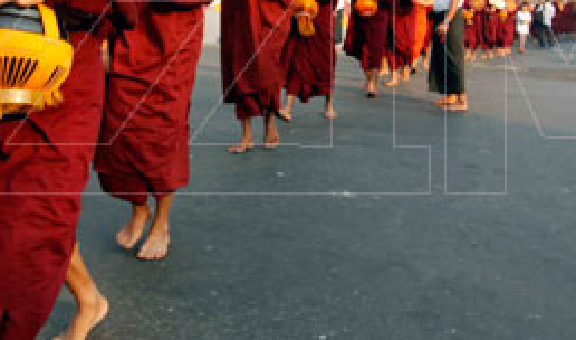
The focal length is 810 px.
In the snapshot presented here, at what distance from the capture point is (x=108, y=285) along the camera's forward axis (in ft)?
10.3

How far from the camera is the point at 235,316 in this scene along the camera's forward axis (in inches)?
114

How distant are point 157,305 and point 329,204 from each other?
5.35ft

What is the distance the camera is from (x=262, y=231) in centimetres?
387

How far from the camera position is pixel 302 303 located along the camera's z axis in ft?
10.00

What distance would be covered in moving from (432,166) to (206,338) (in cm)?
308

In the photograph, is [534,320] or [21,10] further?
[534,320]

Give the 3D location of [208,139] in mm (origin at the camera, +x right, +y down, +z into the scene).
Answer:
(-624, -241, 6286)

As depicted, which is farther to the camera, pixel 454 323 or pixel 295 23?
pixel 295 23

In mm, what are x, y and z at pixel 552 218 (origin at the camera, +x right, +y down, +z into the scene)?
(1358, 234, 4344)

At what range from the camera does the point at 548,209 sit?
452cm

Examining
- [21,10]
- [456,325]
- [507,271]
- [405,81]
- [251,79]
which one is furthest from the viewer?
[405,81]

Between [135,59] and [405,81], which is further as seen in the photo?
[405,81]

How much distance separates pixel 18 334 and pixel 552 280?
2.24 meters

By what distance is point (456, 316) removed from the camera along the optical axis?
9.82 feet

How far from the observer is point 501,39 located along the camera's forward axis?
19.4m

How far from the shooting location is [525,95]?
10203 millimetres

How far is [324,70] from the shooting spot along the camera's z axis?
273 inches

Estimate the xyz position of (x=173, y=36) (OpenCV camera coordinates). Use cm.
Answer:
(-48, -56, 331)

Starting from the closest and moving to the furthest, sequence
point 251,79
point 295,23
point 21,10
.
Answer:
point 21,10 → point 251,79 → point 295,23

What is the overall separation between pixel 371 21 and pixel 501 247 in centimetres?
600

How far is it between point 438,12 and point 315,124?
249cm

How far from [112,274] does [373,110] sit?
5.23 m
